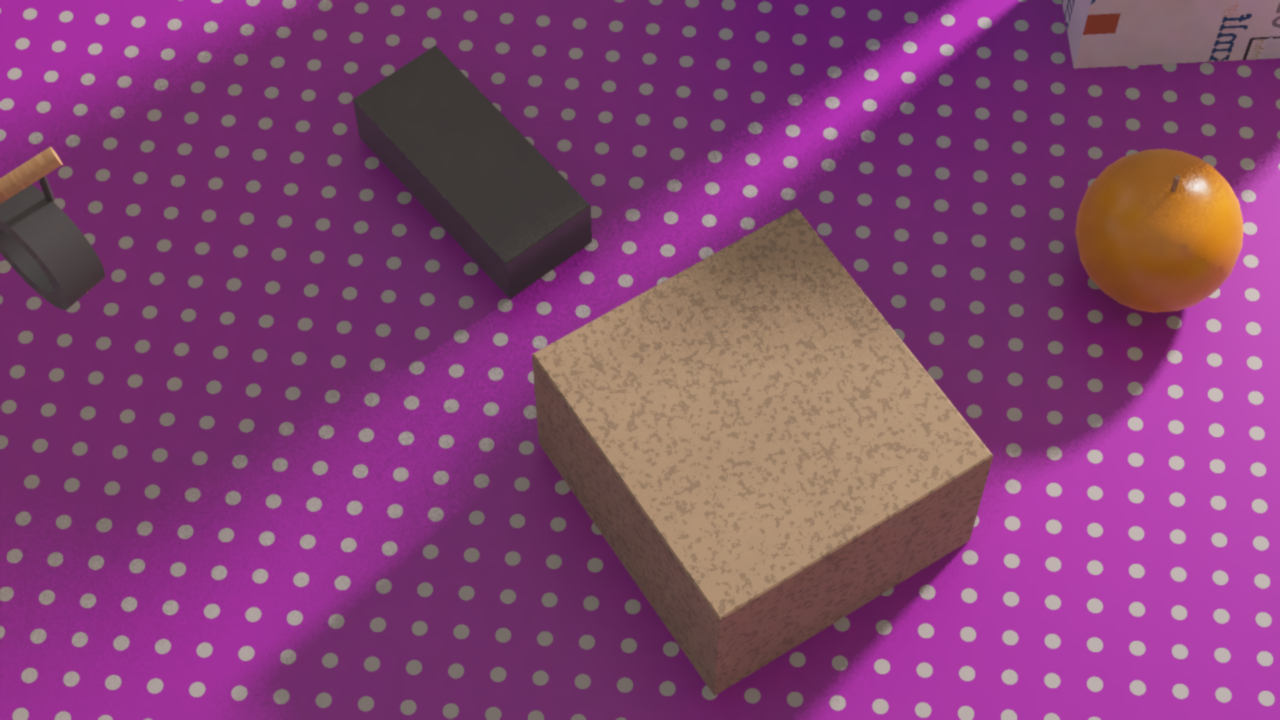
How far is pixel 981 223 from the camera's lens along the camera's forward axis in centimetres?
117.0

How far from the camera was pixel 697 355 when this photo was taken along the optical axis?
3.408ft

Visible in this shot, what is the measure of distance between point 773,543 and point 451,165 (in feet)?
0.869

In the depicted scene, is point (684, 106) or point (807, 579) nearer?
point (807, 579)

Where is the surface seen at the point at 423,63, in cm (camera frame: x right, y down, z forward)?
(-10.4, -14.2, 117.5)

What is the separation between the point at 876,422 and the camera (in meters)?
1.023

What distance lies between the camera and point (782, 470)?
3.322 ft

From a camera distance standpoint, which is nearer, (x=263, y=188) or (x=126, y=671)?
(x=126, y=671)

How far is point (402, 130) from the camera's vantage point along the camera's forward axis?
45.53 inches

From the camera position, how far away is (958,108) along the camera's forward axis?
1.202m

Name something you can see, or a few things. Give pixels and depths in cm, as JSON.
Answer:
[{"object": "box", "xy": [758, 448], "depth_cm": 101.7}]

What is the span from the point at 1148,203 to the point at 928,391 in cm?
14.9

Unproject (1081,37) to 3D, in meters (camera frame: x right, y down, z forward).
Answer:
(0.214, -0.156, 1.191)

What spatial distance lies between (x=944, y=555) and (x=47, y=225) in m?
0.412

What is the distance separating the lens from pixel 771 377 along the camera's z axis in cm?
103.3

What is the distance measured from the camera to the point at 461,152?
1151 mm

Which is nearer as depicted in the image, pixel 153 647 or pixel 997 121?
pixel 153 647

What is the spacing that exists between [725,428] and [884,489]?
7.1cm
